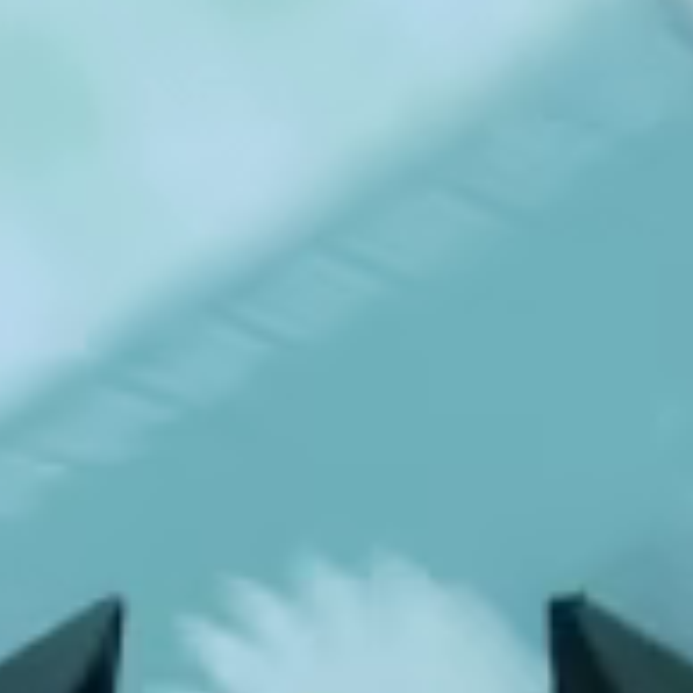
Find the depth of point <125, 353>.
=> 456 millimeters
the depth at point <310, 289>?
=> 446 millimeters
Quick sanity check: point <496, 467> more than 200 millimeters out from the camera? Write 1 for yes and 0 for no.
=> 1
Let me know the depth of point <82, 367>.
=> 458 millimeters
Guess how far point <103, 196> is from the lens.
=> 455 millimeters
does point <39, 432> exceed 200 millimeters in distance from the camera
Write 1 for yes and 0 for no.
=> 1
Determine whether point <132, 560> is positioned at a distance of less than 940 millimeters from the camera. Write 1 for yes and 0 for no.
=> 1
